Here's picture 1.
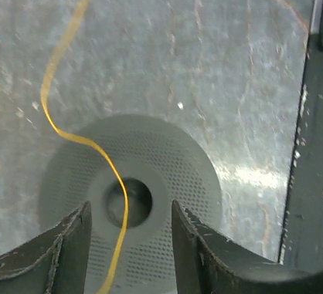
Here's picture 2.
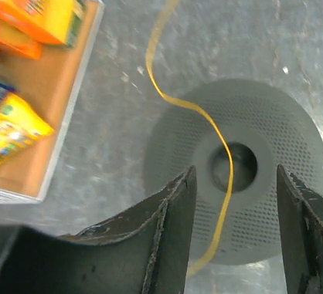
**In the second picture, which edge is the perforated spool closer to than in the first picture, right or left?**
right

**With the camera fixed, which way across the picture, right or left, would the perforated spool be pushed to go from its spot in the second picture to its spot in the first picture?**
left

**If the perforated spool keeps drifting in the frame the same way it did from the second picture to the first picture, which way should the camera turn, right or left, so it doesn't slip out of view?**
left

